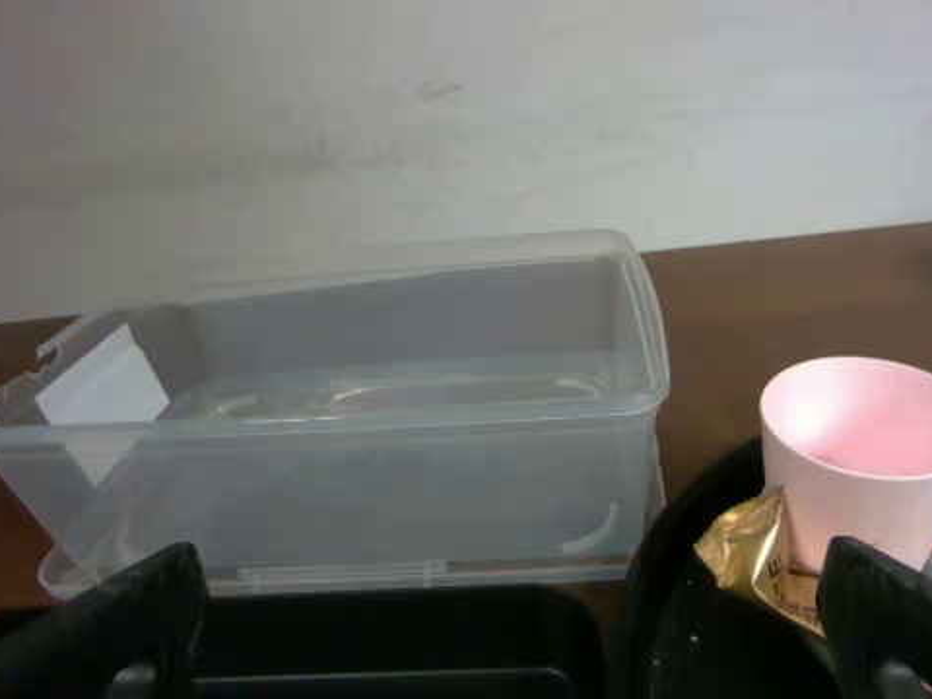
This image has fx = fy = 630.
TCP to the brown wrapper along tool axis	11cm
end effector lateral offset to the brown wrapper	right by 9cm
